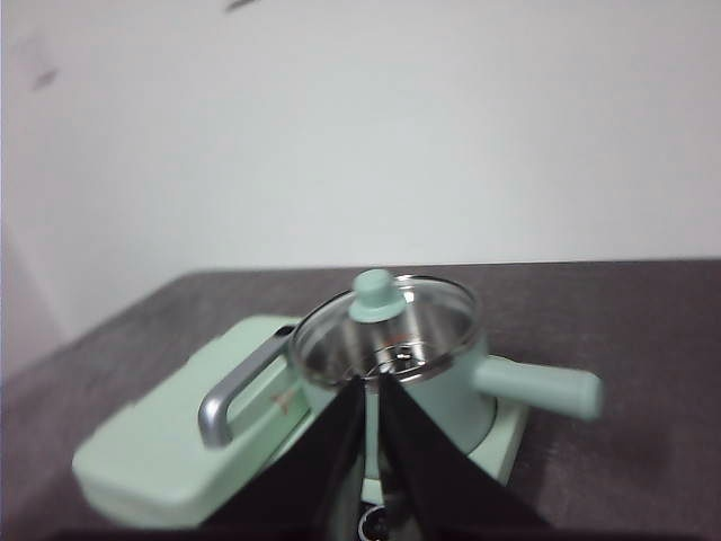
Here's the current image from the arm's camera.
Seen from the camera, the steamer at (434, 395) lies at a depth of 35.3 cm.
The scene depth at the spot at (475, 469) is 7.9 cm.
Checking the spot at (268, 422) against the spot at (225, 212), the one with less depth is the spot at (268, 422).
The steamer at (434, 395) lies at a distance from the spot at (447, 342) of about 7.7 cm.
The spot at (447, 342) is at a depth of 42.2 cm.
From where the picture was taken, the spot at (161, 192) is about 102.8 cm away.
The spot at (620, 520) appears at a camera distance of 36.7 cm.
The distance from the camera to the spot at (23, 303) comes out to 126.5 cm.
